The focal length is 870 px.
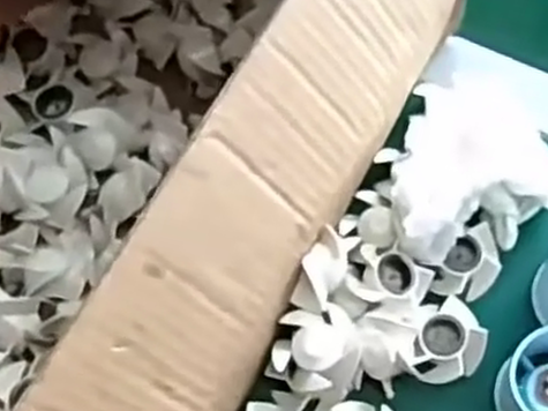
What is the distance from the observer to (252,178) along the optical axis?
1.332 feet

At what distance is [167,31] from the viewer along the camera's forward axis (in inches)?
20.29

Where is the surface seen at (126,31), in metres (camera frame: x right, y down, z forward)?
(-0.086, -0.101, 0.535)

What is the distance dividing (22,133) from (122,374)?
0.203 meters

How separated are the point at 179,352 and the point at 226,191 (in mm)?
75

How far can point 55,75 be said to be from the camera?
1.752 ft

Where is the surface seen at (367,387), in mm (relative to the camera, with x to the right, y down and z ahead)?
(48, 94, 444)

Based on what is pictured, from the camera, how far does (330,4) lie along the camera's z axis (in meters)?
0.430

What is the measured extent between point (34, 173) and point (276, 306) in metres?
0.152

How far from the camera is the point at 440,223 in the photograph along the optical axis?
43.1 centimetres

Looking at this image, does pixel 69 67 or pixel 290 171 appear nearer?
pixel 290 171

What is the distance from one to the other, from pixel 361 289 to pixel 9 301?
0.176m

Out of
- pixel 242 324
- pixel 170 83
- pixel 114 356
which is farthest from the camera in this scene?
pixel 170 83

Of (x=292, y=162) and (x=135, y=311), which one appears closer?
(x=135, y=311)

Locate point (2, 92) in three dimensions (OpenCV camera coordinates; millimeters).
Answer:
(-155, -64, 529)

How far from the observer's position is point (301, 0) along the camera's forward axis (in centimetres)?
41.9

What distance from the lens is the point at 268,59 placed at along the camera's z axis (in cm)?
40.9

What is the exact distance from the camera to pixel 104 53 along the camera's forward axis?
534mm

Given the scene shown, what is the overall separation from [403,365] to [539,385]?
0.069 meters

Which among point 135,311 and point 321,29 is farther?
point 321,29

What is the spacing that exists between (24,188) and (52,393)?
15.2 centimetres

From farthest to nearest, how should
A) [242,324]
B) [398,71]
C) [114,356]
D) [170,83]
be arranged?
1. [170,83]
2. [398,71]
3. [242,324]
4. [114,356]

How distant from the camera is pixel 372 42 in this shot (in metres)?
0.447
